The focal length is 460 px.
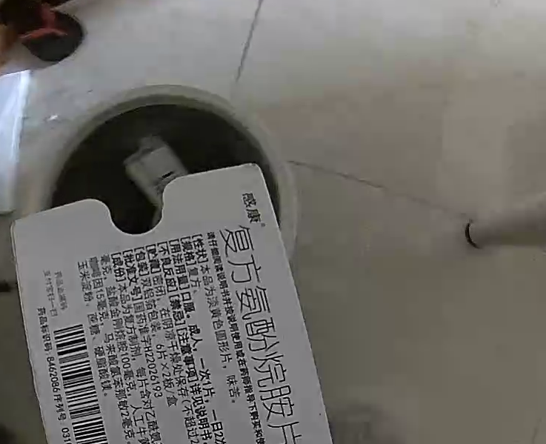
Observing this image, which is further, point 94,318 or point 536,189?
point 536,189

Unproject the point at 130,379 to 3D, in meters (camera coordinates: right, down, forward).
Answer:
(-0.035, 0.038, 0.103)

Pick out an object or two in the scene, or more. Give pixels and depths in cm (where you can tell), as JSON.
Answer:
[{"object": "bin", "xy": [265, 137]}, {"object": "flat grey medicine box", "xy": [175, 360], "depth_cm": 10.6}]

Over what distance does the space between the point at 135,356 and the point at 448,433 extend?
0.603 metres

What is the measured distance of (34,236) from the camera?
0.112 m

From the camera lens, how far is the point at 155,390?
0.103m

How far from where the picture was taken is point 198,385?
105 mm

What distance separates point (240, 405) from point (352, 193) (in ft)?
1.759

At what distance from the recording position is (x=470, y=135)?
2.033 feet

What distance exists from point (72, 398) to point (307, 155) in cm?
56.0

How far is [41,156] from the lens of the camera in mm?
665

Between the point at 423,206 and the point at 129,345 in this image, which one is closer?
the point at 129,345

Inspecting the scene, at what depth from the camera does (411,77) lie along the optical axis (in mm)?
636

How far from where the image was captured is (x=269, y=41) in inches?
25.95

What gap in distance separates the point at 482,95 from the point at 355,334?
40.9cm

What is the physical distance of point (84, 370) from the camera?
0.333ft

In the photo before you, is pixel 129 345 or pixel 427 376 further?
pixel 427 376

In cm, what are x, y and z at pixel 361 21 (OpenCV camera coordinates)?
(14.3, -31.5, 65.3)
